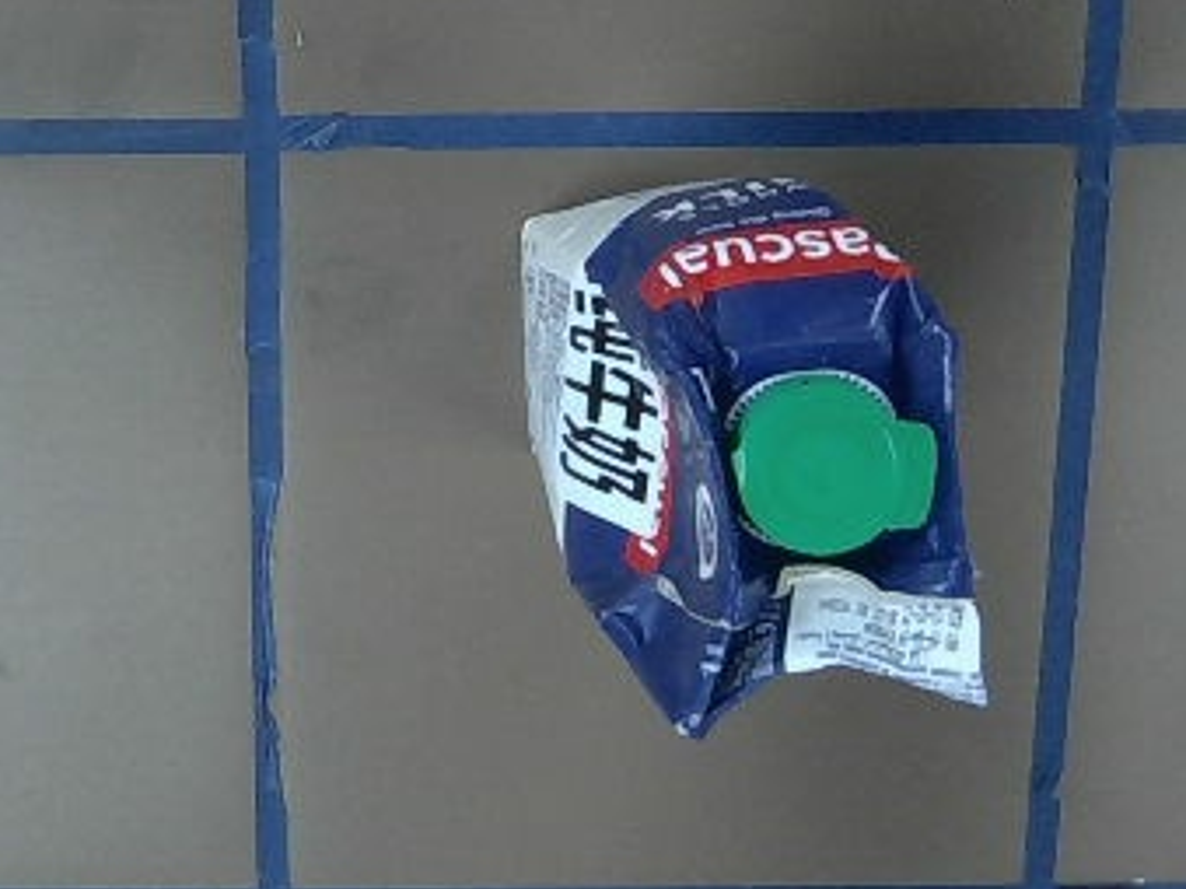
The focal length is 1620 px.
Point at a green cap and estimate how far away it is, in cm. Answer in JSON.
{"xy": [830, 470], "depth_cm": 28.4}
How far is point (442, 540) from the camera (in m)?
0.485
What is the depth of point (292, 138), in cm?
46.1
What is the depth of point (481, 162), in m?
0.462
